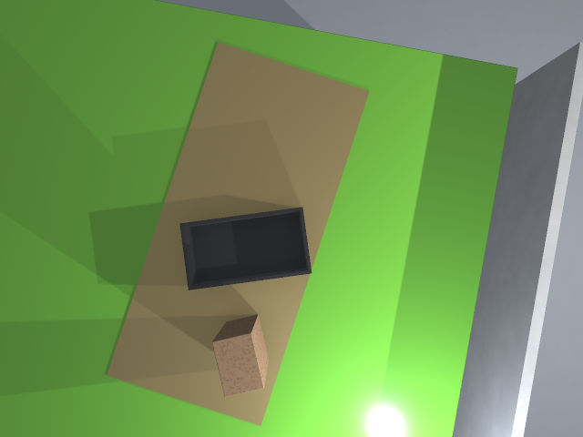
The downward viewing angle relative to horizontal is 88°.
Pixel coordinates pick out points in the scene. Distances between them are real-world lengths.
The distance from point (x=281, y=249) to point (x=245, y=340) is 8.9 in.
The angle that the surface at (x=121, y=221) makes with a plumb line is 90°.
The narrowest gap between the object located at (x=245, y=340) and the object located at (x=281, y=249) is 2.8 in.
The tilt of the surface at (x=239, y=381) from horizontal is 0°.
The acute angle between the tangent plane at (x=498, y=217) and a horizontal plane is 90°.
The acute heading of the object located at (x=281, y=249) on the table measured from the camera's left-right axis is 8°.
